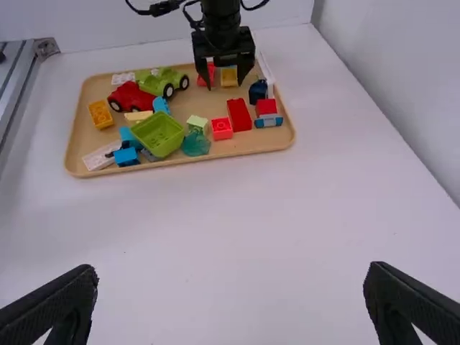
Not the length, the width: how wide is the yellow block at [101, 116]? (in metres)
0.032 m.
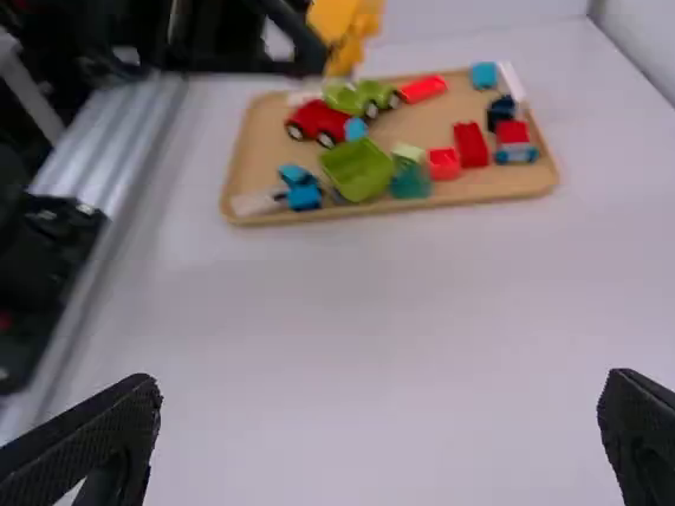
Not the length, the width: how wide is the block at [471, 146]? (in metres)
0.032 m.
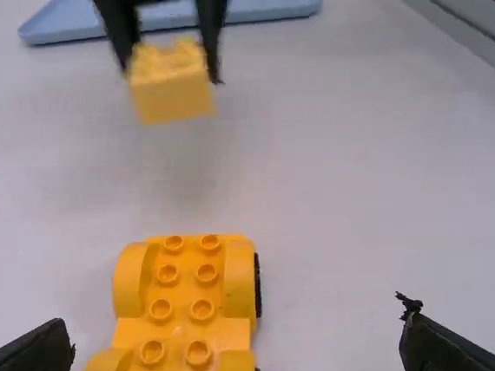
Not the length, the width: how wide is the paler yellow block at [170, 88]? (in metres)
0.029 m.
